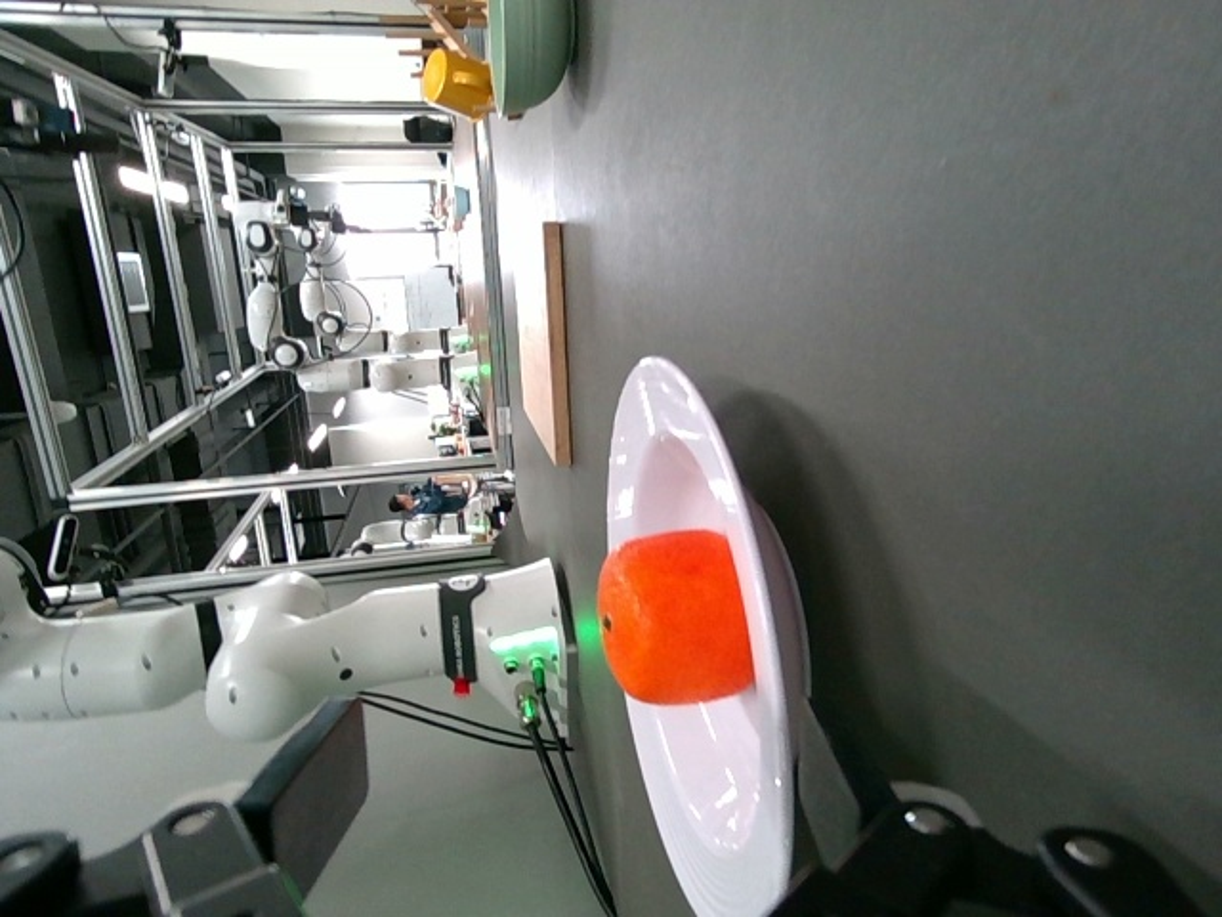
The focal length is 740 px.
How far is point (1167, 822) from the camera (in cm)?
12.2
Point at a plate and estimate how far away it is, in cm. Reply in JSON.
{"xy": [715, 759], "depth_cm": 31.0}
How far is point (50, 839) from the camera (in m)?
0.10
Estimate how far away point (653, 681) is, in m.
0.27
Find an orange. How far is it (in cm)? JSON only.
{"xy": [673, 619], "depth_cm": 25.9}
